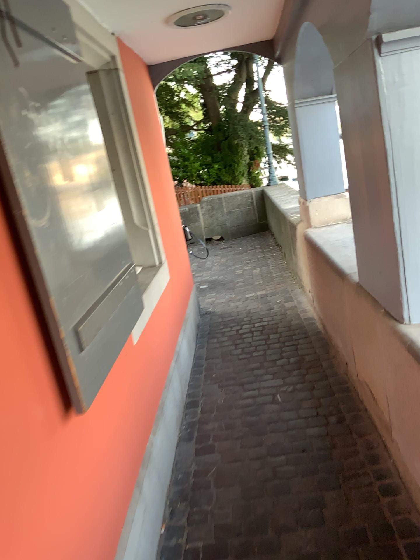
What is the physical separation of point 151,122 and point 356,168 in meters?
2.11

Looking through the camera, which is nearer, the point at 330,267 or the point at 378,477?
the point at 378,477

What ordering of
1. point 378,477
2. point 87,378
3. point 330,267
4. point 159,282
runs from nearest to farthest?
point 87,378, point 378,477, point 330,267, point 159,282

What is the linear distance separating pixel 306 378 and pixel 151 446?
3.83ft

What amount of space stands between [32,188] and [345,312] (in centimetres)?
170

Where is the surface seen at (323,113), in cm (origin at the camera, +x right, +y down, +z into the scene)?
(84, -123, 347)

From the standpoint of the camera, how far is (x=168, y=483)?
215 centimetres

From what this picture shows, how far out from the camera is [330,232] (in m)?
3.31

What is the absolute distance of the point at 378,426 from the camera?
2.14 metres

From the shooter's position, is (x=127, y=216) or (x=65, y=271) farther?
(x=127, y=216)

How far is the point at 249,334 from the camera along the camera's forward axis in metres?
3.68

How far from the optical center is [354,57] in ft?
5.21

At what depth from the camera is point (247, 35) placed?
338 cm

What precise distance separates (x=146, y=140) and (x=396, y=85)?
2.18m

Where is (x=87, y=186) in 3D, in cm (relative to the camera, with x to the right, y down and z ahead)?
(-43, -32, 163)

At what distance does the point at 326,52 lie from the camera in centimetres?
306

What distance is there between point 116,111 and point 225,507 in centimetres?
222

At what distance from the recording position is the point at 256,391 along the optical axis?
2.80m

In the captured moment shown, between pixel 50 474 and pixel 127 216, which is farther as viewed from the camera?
pixel 127 216

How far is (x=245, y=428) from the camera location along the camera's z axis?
245 cm

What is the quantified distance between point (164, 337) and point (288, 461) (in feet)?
3.34

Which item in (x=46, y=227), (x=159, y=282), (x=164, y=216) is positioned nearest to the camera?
(x=46, y=227)

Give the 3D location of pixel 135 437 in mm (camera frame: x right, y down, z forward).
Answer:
(-303, 642, 1878)
